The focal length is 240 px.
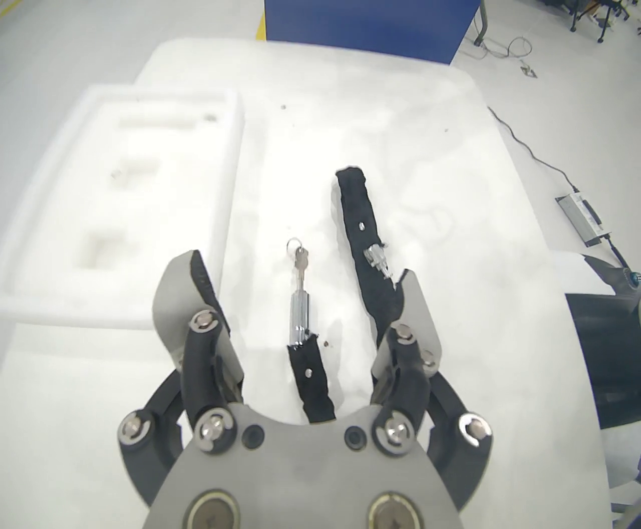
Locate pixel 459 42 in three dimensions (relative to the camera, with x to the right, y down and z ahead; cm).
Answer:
(31.2, -46.2, 44.8)

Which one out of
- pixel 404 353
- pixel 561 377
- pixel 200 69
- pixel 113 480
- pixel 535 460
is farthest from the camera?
pixel 200 69

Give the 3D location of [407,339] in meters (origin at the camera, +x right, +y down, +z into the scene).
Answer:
(0.036, 0.025, 0.085)

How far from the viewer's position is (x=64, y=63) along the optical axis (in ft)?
4.15

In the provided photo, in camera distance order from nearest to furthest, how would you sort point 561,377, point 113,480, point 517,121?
1. point 113,480
2. point 561,377
3. point 517,121

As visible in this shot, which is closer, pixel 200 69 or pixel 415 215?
pixel 415 215

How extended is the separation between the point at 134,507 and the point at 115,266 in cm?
19.5

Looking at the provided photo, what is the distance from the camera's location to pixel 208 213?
228 mm

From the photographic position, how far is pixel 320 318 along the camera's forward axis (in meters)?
0.24

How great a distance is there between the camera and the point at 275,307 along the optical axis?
0.24 m

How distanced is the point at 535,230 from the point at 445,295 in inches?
7.12

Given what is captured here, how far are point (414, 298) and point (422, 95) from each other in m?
0.46

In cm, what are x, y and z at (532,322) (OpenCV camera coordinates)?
(25.0, 6.0, 25.2)

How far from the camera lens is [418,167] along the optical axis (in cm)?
33.0

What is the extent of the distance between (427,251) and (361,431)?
260mm

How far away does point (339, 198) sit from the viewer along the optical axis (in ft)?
0.98

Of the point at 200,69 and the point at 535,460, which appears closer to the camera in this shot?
the point at 535,460

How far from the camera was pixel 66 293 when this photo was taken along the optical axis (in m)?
0.19

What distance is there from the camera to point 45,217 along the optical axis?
0.725ft

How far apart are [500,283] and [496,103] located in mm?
1874

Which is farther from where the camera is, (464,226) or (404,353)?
(464,226)

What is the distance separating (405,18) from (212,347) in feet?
2.13

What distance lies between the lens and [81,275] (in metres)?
0.20
